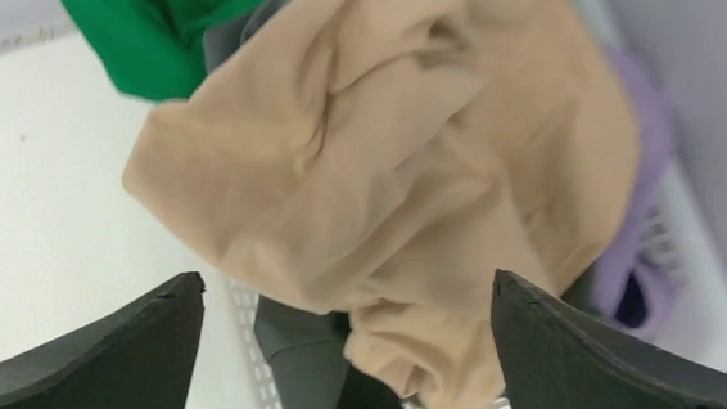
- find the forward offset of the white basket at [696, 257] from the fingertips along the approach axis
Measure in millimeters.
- The white basket at [696, 257]: 91 mm.
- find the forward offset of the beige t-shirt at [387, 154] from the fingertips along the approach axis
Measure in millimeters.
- The beige t-shirt at [387, 154]: 79 mm.
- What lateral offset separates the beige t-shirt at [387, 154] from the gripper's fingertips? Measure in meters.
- Just about 0.016 m right.
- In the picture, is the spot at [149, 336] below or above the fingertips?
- The spot at [149, 336] appears below the fingertips in the picture.
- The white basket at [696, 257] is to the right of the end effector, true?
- Yes.
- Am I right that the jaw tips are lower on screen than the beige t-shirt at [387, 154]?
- Yes.
